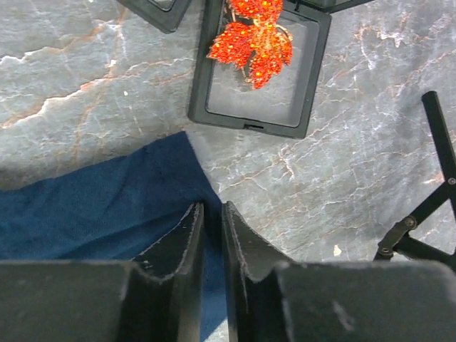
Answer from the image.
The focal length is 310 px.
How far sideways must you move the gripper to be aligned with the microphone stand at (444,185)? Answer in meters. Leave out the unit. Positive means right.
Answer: 0.152
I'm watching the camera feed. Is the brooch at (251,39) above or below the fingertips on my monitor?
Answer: Above
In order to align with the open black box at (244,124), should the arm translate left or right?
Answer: right
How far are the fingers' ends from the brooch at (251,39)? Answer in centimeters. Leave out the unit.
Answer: 8.2
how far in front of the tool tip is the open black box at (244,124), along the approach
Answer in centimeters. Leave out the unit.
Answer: 4.2
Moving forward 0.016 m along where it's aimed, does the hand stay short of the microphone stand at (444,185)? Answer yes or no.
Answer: Yes
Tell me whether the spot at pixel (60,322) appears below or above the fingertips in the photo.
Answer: Below
